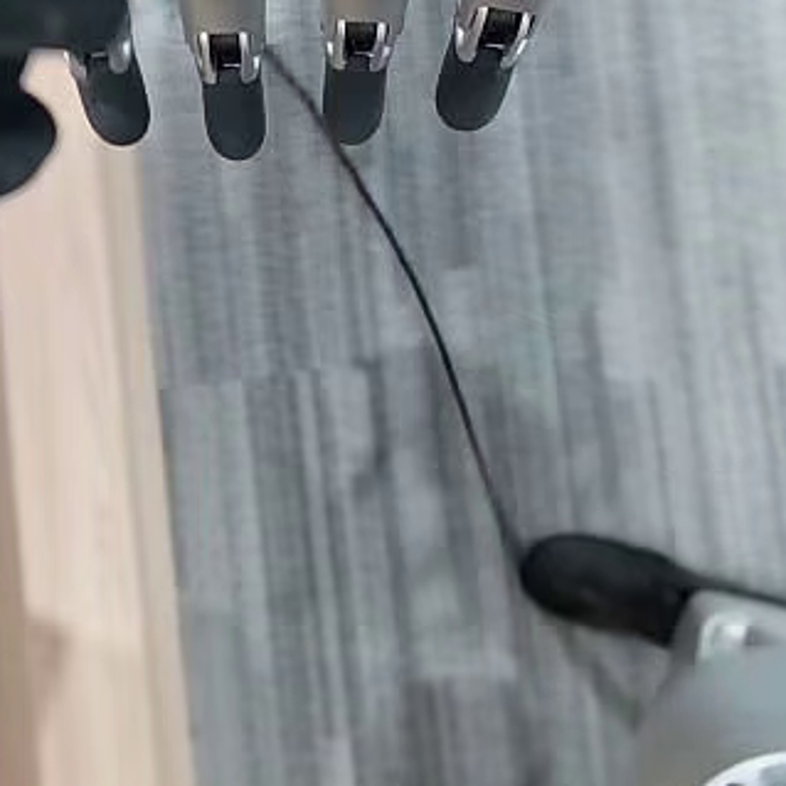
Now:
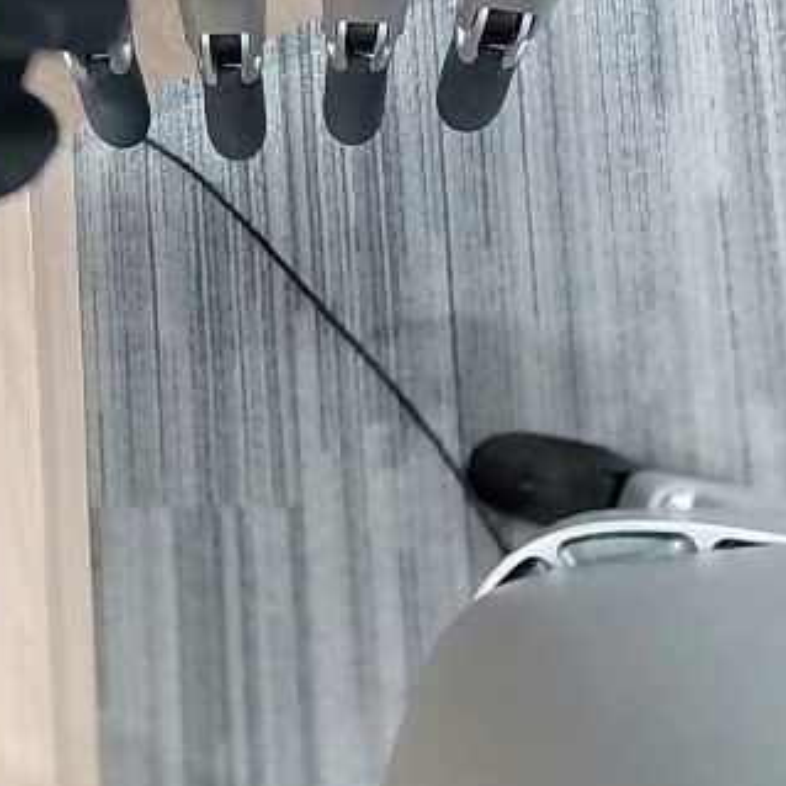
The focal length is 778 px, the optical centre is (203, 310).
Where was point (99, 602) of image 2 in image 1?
[172, 482]
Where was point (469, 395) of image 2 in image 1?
[551, 232]
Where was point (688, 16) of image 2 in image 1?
out of view
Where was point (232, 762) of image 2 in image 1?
[320, 629]
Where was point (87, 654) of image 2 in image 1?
[165, 531]
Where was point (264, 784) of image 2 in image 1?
[355, 648]
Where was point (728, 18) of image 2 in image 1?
out of view
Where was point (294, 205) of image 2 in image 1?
hidden
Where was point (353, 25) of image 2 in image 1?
on the gripper
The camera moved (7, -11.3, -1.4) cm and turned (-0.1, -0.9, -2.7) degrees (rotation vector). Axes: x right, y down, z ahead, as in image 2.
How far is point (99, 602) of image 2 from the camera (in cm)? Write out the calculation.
Same point in image 1: (172, 482)
Lens distortion: small
Corrected for the turn = (172, 482) rotated by (0.1, 0.9, 2.7) degrees = (176, 479)
Parallax in y = 479 - 602 = -123 px
Pixels from centre = 479 - 310 = 169 px
Depth = (focal length * move down - pixels from centre * move ahead) / parallax = (778 * (-11.3) - 169 * (-1.4)) / (-123) = (-8791.4 - (-236.6)) / (-123) = -8554.8 / (-123) = 69.6 cm
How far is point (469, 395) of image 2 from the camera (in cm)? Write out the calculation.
Same point in image 1: (551, 232)
Lens distortion: small
Corrected for the turn = (551, 232) rotated by (0.1, 0.9, 2.7) degrees = (569, 247)
Parallax in y = 247 - 395 = -148 px
Pixels from centre = 247 - 310 = -63 px
Depth = (focal length * move down - pixels from centre * move ahead) / parallax = (778 * (-11.3) - (-63) * (-1.4)) / (-148) = (-8791.4 - 88.2) / (-148) = -8879.6 / (-148) = 60.0 cm
